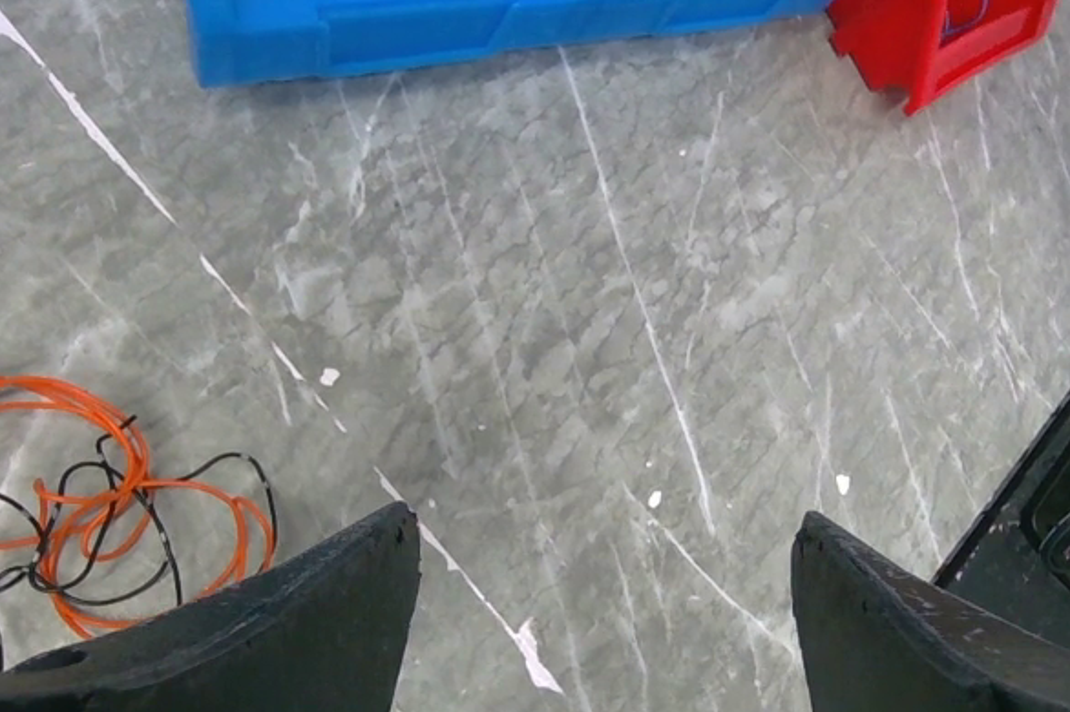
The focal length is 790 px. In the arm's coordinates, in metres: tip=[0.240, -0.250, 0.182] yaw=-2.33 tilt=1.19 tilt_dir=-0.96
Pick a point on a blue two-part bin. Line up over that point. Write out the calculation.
Blue two-part bin: pixel (271, 33)
Spot straight below the gripper: (421, 580)
Error right in the picture ≈ -0.074 m
Error up in the picture ≈ 0.170 m
Picture right, in the arm's axes = (cos(yaw), sin(yaw)) = (cos(-2.33), sin(-2.33)) = (-0.688, -0.725)
Picture up, in the arm's axes = (-sin(yaw), cos(yaw)) = (0.725, -0.688)
Move = error right × picture right + error up × picture up = -0.074 × (-0.688, -0.725) + 0.170 × (0.725, -0.688) = (0.174, -0.063) m
New position = tip + move = (0.240, -0.250) + (0.174, -0.063) = (0.414, -0.313) m
Length of the move = √(0.174² + (-0.063)²) = 0.185 m
Lined up before the move (within 0.02 m)? 0.185 ≥ 0.02, so no
